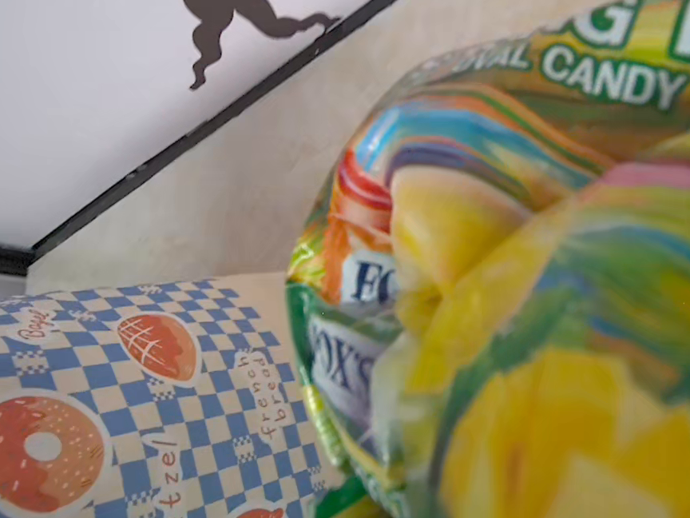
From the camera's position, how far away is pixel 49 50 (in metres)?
0.58

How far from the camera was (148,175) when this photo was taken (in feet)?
2.43

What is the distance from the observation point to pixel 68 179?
2.543 ft

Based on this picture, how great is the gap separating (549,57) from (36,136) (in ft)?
2.41

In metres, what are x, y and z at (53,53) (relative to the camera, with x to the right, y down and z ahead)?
(-0.278, -0.195, 0.588)

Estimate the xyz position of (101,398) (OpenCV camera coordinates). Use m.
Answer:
(-0.099, 0.053, 0.268)

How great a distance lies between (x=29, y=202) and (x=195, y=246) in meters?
0.32

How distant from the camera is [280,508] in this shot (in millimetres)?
300

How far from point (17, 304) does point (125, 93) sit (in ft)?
1.33

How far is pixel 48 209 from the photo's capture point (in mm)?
830

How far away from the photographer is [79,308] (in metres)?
0.30

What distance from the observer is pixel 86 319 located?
29.9cm

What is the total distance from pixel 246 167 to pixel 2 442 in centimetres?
38.6

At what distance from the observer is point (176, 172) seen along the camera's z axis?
67.9 centimetres

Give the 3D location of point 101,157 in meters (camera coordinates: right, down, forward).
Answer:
(-0.290, -0.124, 0.741)

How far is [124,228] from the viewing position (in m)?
0.73

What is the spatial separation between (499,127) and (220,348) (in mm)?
279
